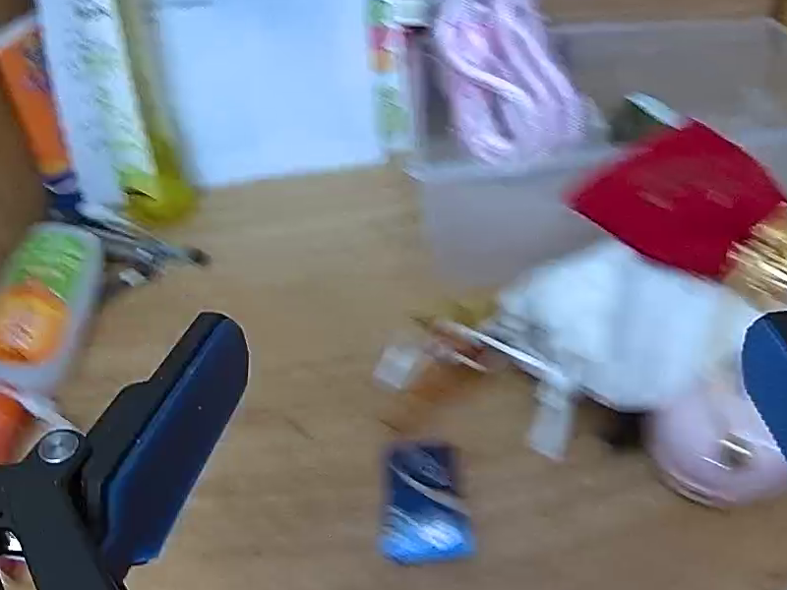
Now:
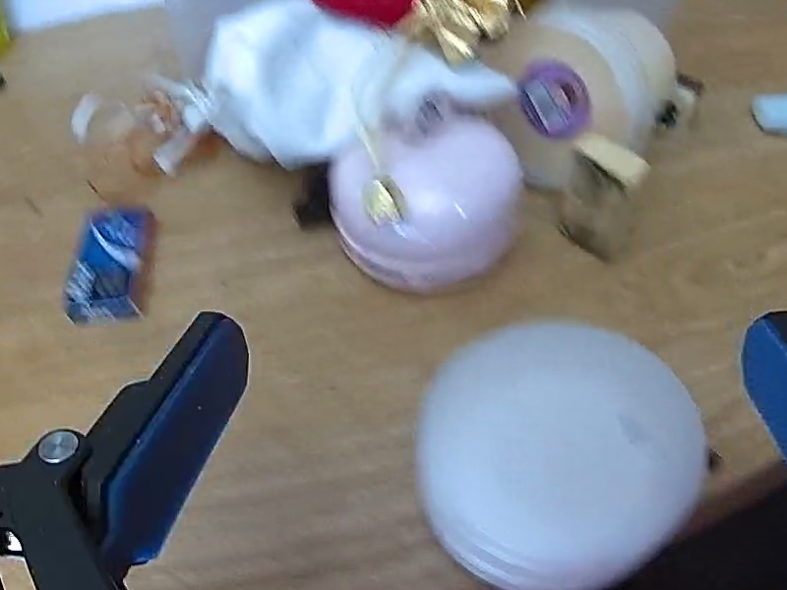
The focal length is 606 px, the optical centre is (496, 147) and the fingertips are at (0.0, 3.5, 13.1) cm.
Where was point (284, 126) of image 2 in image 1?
[625, 383]
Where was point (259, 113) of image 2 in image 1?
[607, 376]
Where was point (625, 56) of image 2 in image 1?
out of view
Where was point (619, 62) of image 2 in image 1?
out of view
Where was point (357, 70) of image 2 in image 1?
[688, 326]
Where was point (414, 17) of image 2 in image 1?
[737, 272]
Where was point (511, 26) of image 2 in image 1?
out of view
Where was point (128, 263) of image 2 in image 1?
[450, 505]
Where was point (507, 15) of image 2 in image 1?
out of view
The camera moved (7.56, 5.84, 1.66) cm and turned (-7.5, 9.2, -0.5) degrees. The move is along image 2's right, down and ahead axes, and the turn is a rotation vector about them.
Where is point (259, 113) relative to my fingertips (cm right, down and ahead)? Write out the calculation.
In image 1: (607, 376)
Lens distortion: too large to triangulate
Depth by eye ≈ 17.5 cm
Right of the camera ≈ -7.3 cm
Down from the camera ≈ -1.0 cm
Offset = (right, down, depth) - fingertips = (-7.3, -1.0, 17.5) - (0.0, 3.5, 13.1) = (-7.3, -4.5, 4.4) cm
Would the fingertips close on that exact spot? no
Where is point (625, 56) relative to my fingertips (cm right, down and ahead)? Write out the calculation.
In image 1: out of view, so can't triangulate
Depth by eye ≈ 19.3 cm
Right of the camera = (x - centre x) × depth / focal length = (625 - 496) × 19.3 / 606 = 4.1 cm
Down from the camera = (y - centre y) × depth / focal length = (56 - 147) × 19.3 / 606 = -2.9 cm
Offset = (right, down, depth) - fingertips = (4.1, -2.9, 19.3) - (0.0, 3.5, 13.1) = (4.1, -6.4, 6.2) cm
Would the fingertips close on that exact spot? no
